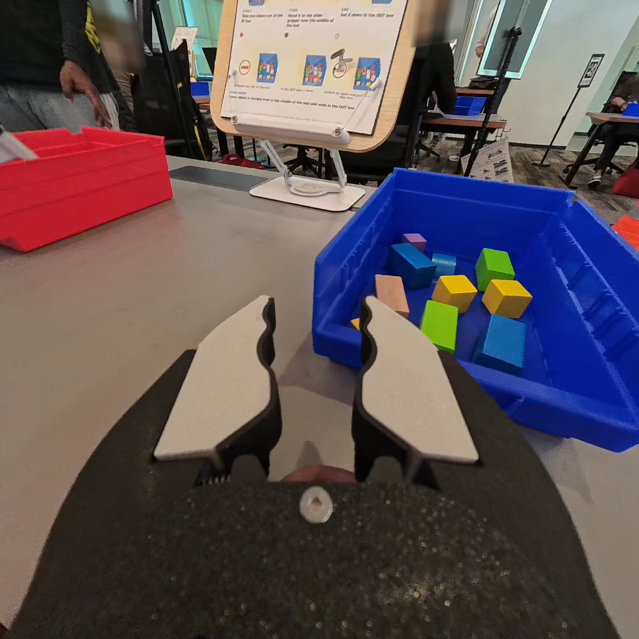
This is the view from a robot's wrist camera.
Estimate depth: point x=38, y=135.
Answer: 48 cm
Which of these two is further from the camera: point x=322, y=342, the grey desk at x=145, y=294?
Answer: The grey desk at x=145, y=294
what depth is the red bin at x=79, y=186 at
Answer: 39 cm
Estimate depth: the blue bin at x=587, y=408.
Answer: 16 cm
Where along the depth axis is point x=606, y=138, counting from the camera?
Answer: 300 cm
